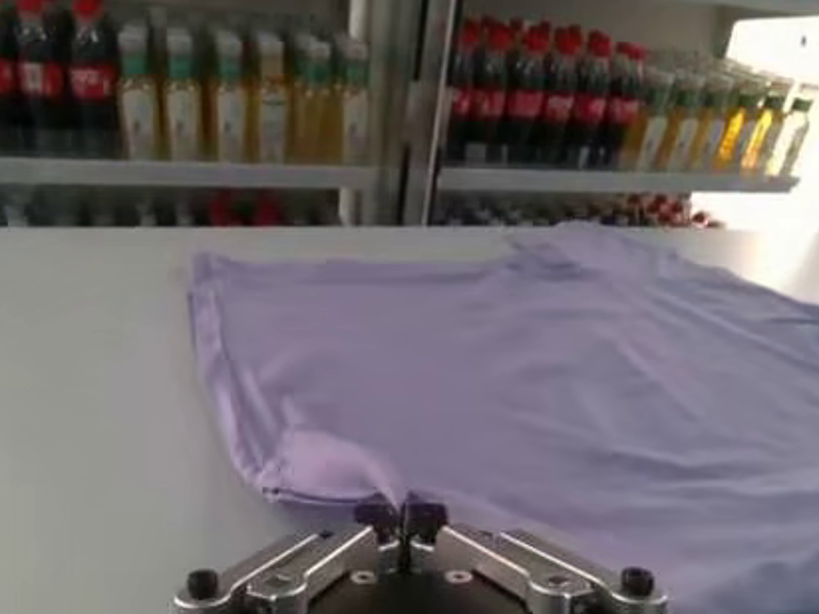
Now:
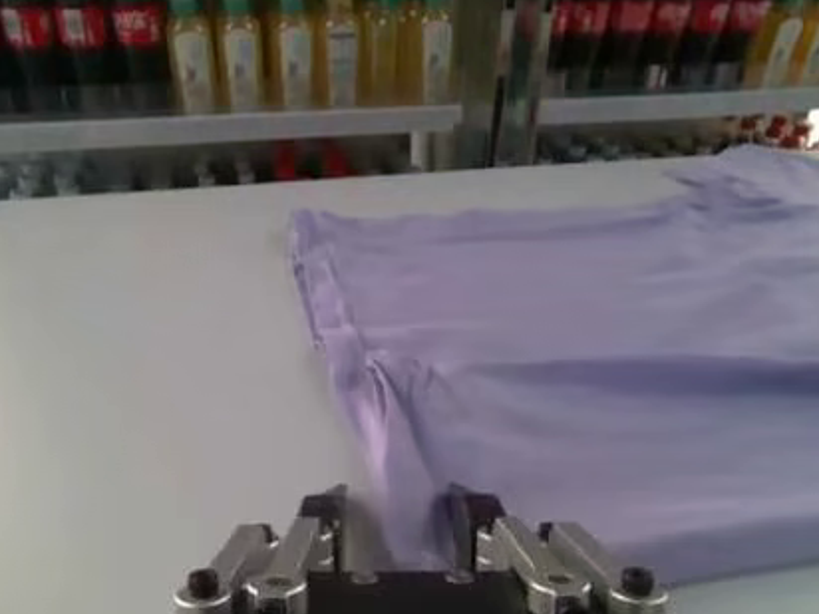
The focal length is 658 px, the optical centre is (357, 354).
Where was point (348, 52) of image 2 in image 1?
[278, 117]
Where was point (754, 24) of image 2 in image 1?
[627, 119]
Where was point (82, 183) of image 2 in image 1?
[31, 215]
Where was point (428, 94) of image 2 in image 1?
[347, 157]
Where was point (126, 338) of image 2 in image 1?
[49, 336]
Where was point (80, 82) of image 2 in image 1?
[36, 125]
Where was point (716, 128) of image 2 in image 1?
[609, 201]
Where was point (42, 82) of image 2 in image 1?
[0, 123]
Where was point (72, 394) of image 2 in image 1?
[4, 371]
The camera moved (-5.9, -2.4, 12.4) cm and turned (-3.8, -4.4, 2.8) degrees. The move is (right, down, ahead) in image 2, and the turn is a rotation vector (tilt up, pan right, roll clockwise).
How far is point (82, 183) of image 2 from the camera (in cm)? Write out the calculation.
Match in image 1: (31, 215)
Lens distortion: small
Corrected for the turn = (31, 215) rotated by (3.8, 4.4, -2.8) degrees = (80, 189)
Shift in y = 189 - 183 = 6 px, too small to triangulate
Depth by eye ≈ 110.4 cm
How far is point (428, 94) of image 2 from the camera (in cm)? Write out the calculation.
Match in image 1: (347, 157)
Lens distortion: small
Corrected for the turn = (347, 157) rotated by (3.8, 4.4, -2.8) degrees = (387, 108)
Shift in x = 387 - 428 = -41 px
Pixels from centre = 387 - 357 = 30 px
Depth = (focal length · move right - pixels from centre · move ahead) / shift = (658 · (-5.9) - 30 · 12.4) / (-41) = (-3882.2 - 372) / (-41) = -4254.2 / (-41) = 103.8 cm
